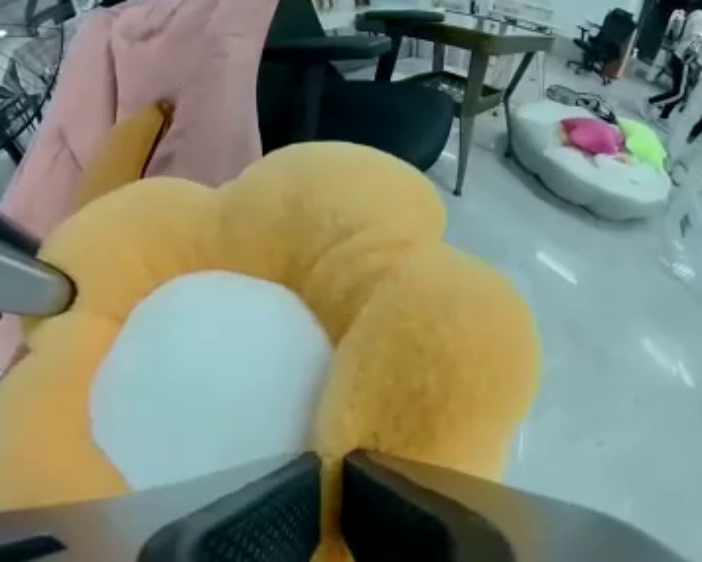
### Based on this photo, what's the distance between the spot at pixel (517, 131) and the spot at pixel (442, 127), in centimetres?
Looks like 88.2 cm.

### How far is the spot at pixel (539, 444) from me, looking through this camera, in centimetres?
65.3 cm.

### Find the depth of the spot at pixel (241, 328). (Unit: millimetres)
The spot at pixel (241, 328) sits about 126 mm away.

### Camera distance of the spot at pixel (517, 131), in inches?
Around 52.1 in.

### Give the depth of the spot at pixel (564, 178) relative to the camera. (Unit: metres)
It's about 1.152 m away.

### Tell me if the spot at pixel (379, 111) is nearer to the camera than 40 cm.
nope

